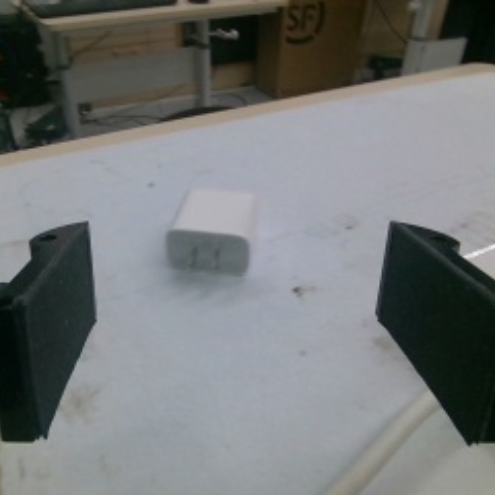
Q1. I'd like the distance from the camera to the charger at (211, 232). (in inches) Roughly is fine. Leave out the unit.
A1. 10

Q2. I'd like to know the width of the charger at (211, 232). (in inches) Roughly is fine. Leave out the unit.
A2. 2

